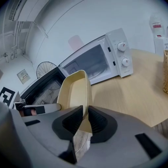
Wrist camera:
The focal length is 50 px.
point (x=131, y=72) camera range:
0.218 m.
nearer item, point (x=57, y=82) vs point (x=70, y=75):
Point (x=70, y=75).
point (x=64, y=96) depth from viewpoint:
0.182 m.
